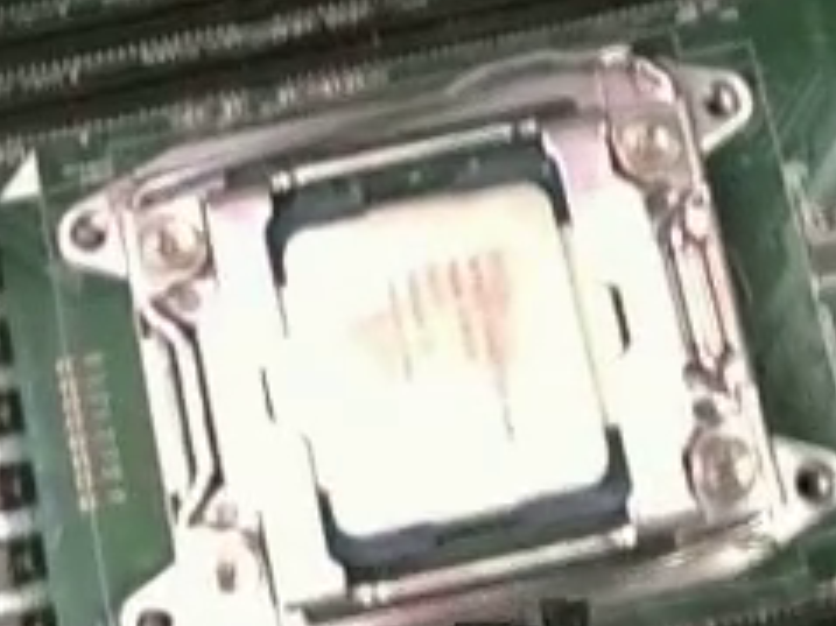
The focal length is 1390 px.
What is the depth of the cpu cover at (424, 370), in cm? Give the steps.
Actual size ≈ 7.1 cm
Opposite edges: (357, 100), (480, 592)
Apparent size = √((480 − 357)² + (592 − 100)²) = 507 px
Depth = focal length × actual size ÷ apparent size = 1390 × 7.1 ÷ 507 = 19.5 cm
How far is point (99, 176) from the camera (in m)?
0.204
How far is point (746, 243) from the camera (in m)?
0.201
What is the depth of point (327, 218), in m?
0.197
